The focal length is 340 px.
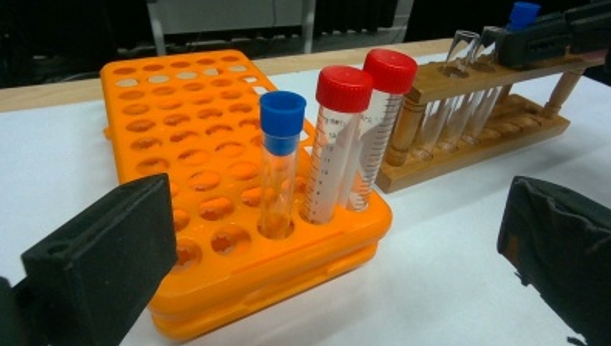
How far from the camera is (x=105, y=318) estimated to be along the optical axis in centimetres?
6.2

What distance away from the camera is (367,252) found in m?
0.188

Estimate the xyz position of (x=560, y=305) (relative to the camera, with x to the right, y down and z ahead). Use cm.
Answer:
(5.3, 2.7, 6.9)

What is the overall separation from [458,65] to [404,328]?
17.9cm

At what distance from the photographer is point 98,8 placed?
130.3 cm

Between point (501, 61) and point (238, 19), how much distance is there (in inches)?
62.69

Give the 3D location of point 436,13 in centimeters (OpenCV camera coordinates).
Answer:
(51.5, -62.7, 131.4)

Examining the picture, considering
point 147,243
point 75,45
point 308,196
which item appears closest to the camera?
point 147,243

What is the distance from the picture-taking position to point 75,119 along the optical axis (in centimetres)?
29.9

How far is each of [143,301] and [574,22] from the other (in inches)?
11.49

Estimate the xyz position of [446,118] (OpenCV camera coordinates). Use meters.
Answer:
(0.108, -0.042, 0.257)

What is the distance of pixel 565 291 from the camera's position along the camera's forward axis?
6.7cm

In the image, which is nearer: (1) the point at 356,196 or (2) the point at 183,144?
(1) the point at 356,196

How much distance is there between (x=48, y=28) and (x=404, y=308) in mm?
1920

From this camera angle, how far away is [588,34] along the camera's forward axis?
0.206 m

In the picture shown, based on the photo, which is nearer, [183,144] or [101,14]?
[183,144]

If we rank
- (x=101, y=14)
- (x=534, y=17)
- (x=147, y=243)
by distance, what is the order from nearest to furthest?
1. (x=147, y=243)
2. (x=534, y=17)
3. (x=101, y=14)

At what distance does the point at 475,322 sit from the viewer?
0.604ft

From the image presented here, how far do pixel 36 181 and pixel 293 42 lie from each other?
2166mm

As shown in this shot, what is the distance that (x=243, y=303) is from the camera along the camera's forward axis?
0.158m

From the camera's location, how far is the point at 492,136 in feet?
1.018

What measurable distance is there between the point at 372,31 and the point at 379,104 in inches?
104.10

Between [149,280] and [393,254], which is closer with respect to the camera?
[149,280]
